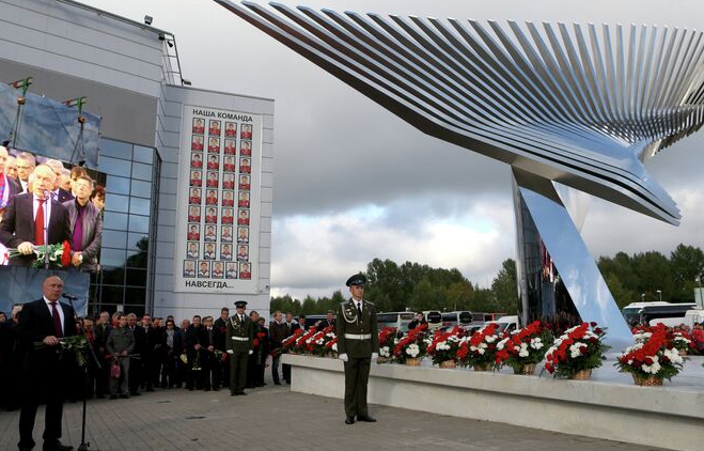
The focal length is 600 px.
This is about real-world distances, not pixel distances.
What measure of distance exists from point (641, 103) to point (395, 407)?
9.13m

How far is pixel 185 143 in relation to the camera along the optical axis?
30552 millimetres

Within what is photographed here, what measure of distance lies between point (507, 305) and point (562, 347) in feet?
225

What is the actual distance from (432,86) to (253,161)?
21.2 metres

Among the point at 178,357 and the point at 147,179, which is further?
the point at 147,179

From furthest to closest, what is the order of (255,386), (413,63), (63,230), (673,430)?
(63,230), (255,386), (413,63), (673,430)

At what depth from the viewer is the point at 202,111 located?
30.9 metres

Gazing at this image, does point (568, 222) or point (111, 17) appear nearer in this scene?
point (568, 222)

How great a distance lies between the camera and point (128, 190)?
27699 millimetres

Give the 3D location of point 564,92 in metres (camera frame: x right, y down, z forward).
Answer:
(4.25, -2.66, 12.00)

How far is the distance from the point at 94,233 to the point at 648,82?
17.2 meters

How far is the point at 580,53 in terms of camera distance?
39.2 feet

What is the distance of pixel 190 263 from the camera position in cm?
2970

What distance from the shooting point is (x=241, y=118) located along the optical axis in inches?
1240

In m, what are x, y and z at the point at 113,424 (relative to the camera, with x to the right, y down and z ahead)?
(-3.40, 2.84, 8.60)

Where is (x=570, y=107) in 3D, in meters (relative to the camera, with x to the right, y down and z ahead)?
(4.50, -2.43, 12.32)

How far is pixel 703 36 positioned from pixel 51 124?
19.4 metres

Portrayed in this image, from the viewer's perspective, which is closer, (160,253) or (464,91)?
(464,91)

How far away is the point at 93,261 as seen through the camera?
66.9 feet

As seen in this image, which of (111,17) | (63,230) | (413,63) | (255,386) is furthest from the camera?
(111,17)

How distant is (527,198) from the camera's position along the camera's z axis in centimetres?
1210

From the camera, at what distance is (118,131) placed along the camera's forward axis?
27528mm

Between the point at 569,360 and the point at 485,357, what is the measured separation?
1.41 meters
